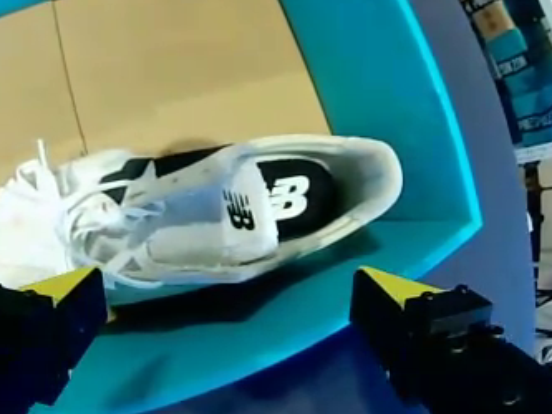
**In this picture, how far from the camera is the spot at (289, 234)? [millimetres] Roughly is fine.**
251mm.

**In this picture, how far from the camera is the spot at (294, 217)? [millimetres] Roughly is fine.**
253mm.

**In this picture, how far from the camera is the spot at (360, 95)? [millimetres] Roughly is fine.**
264mm.

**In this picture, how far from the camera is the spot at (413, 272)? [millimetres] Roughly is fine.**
183mm.

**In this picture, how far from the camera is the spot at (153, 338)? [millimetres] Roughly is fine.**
199mm.

